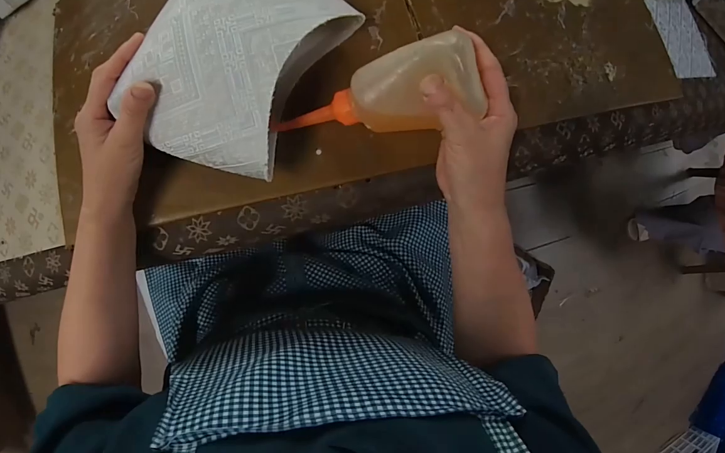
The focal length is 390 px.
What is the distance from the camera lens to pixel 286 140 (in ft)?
1.10

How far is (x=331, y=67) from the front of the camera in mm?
346

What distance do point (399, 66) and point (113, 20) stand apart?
322 mm

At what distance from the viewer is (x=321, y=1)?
0.27 metres

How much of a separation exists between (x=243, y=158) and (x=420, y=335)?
0.29 m

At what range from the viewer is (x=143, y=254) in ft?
1.08

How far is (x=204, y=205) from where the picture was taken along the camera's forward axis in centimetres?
33.6

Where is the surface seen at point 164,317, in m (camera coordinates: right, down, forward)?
(-0.299, 0.144, 0.522)

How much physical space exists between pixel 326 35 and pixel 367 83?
0.09m

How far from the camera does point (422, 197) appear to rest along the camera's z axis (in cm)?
37.7

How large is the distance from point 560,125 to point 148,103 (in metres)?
0.40

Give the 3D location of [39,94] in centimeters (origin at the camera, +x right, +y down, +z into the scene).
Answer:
(-37.2, -15.4, 31.2)

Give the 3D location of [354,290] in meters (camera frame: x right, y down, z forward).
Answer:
(-0.010, 0.086, 0.517)

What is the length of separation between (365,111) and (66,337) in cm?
32.9

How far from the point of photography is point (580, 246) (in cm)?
112.8

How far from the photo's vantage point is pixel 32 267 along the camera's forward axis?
1.030ft

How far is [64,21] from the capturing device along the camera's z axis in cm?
30.5
